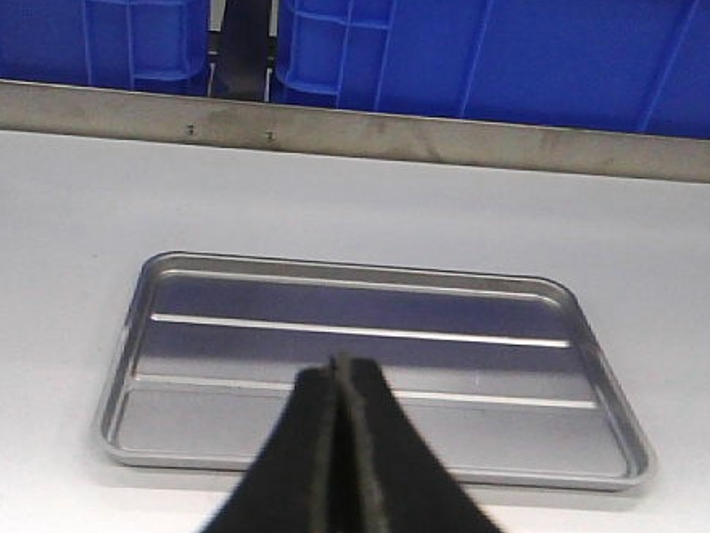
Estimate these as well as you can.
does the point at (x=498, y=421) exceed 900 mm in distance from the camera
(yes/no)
no
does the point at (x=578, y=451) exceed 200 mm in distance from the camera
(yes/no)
yes
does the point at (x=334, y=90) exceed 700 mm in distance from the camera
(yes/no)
no
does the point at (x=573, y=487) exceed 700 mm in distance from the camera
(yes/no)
no
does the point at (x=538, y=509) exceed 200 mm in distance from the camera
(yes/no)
yes
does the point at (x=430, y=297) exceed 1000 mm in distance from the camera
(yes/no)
no
